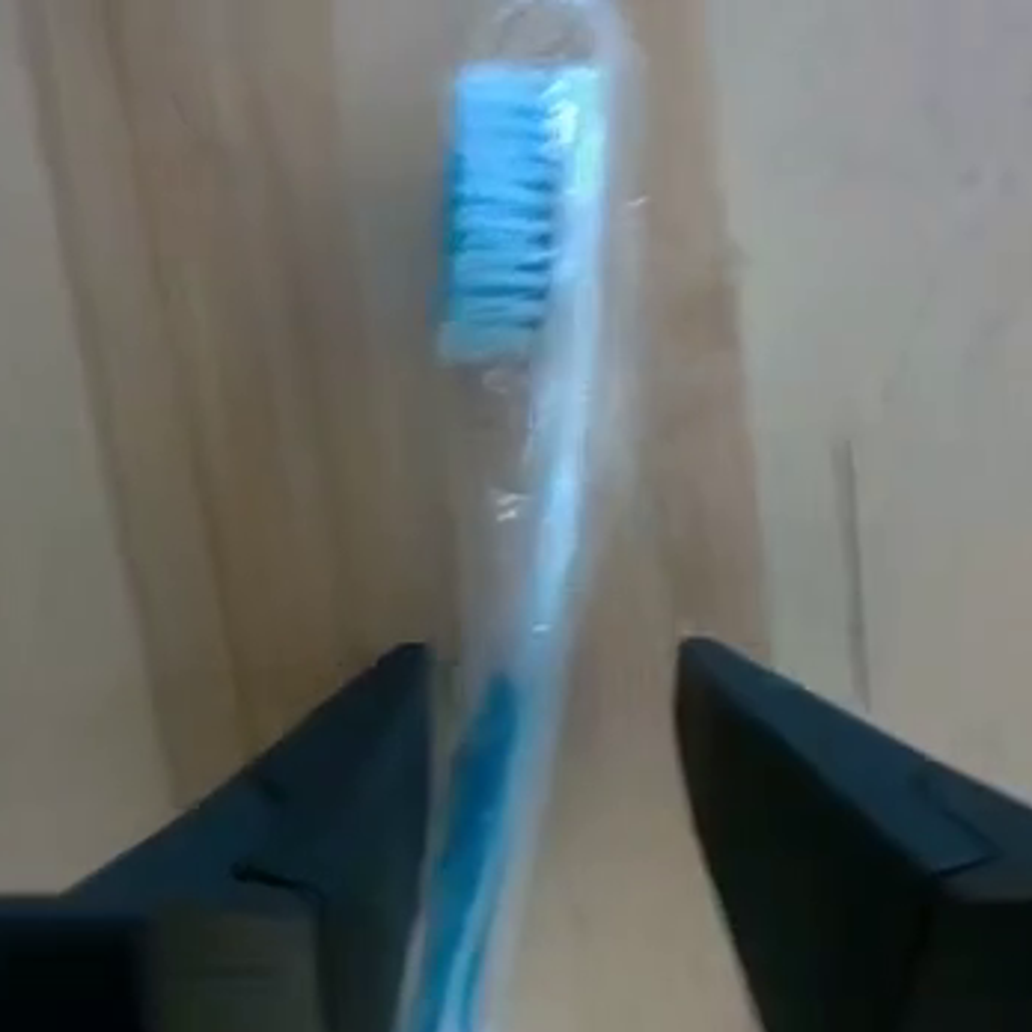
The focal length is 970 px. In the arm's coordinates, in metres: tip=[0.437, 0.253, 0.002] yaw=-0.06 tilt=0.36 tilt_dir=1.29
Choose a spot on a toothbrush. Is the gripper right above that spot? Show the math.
Toothbrush: pixel (527, 337)
Where the gripper would land: (566, 683)
Offset right in the picture ≈ -0.005 m
Offset up in the picture ≈ 0.039 m
Picture right, in the arm's axes = (cos(yaw), sin(yaw)) = (cos(-0.06), sin(-0.06)) = (0.998, -0.060)
Picture up, in the arm's axes = (-sin(yaw), cos(yaw)) = (0.060, 0.998)
Move = offset right × picture right + offset up × picture up = -0.005 × (0.998, -0.060) + 0.039 × (0.060, 0.998) = (-0.003, 0.039) m
New position = tip + move = (0.437, 0.253) + (-0.003, 0.039) = (0.434, 0.292) m
Distance to move = √((-0.003)² + 0.039²) = 0.039 m
Lined up (within 0.02 m)? 0.039 ≥ 0.02, so no
